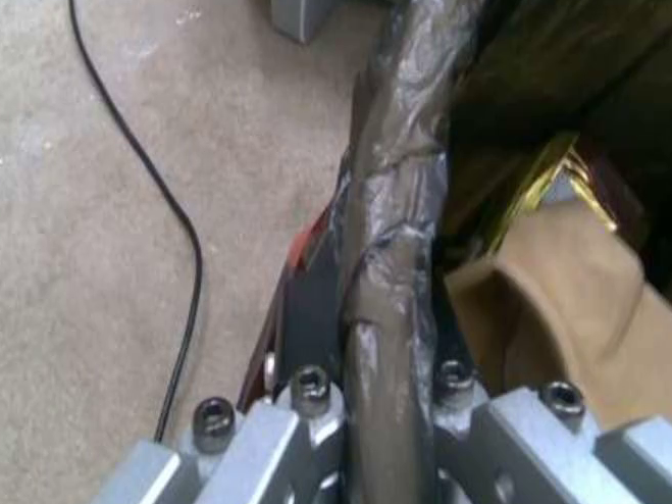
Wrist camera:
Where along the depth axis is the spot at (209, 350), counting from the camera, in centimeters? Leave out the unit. 40.4
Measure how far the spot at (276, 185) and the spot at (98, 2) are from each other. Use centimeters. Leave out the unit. 29.7
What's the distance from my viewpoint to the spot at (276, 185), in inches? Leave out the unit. 19.7
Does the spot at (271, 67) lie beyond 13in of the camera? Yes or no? Yes
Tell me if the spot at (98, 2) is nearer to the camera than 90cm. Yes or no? Yes
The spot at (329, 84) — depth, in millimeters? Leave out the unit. 587
